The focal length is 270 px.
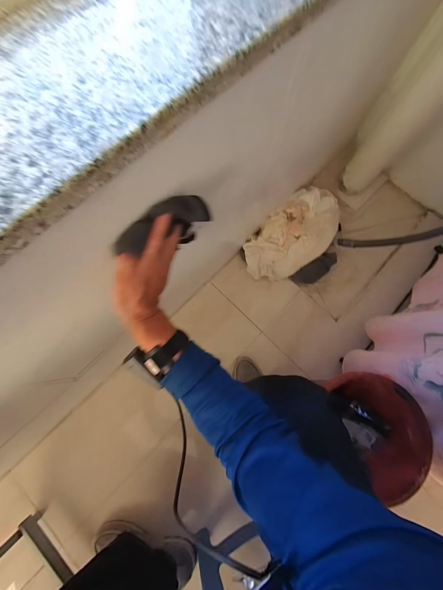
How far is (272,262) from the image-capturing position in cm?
90.2

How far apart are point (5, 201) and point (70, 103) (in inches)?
3.70

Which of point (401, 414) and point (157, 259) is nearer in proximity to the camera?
point (157, 259)

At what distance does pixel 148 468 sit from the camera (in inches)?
32.74

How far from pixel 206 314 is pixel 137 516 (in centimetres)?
61.6

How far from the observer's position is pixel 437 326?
60.3 cm

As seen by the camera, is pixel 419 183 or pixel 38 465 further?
pixel 419 183

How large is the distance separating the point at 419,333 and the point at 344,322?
0.244 metres

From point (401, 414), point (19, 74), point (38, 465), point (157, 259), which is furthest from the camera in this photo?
point (38, 465)

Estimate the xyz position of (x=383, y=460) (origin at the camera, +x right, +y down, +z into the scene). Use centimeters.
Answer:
(36.0, 36.8, 61.9)

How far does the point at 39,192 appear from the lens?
0.189 m

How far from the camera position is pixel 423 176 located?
1.256 metres

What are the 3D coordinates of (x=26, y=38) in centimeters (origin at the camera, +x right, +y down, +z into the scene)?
(-16.3, -21.5, 21.3)

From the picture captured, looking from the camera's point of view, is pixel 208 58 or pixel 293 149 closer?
pixel 208 58

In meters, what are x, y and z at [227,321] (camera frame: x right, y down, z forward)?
(0.020, 0.088, 0.918)

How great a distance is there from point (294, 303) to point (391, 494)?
1.728ft

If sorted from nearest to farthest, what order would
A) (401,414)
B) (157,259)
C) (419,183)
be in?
(157,259)
(401,414)
(419,183)

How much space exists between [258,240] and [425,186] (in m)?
0.963

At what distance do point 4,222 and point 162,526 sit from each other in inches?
36.76

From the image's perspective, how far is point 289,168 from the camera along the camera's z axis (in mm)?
908

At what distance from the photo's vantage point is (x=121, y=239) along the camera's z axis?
34.0cm

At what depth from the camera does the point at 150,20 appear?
0.742 feet

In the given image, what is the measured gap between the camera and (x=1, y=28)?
8.39 inches
